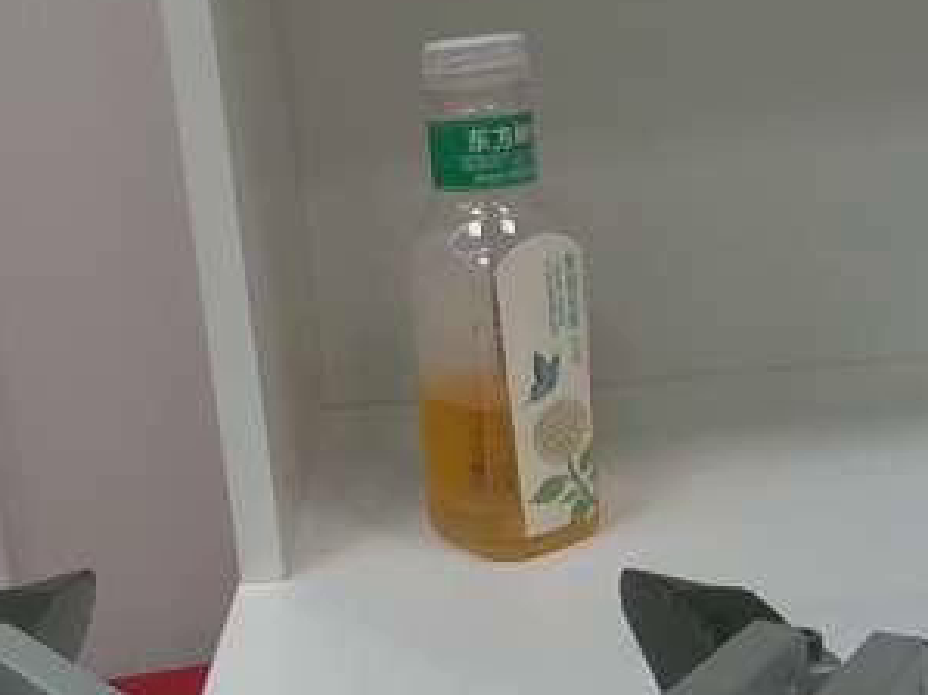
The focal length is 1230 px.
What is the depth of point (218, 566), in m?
0.763
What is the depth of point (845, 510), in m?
0.497
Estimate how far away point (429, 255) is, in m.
0.475
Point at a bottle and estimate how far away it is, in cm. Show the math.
Location: (498, 277)
Opposite edges: (481, 39), (517, 556)
Span in the image = √((517 − 481)² + (556 − 39)²) = 518 px
True span ≈ 20.1 cm
Distance = focal length × true span ÷ span in the image = 1230 × 20.1 ÷ 518 = 47.7 cm
